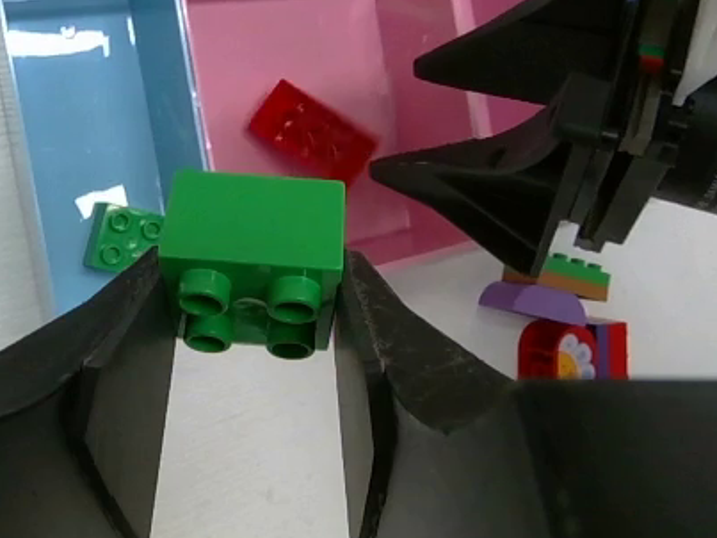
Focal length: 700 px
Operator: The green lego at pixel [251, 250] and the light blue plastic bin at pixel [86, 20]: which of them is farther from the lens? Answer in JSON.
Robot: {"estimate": "light blue plastic bin"}
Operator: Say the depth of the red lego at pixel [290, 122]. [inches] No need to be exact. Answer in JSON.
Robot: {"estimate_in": 15}
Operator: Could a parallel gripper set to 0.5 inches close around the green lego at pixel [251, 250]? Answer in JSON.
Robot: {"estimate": false}
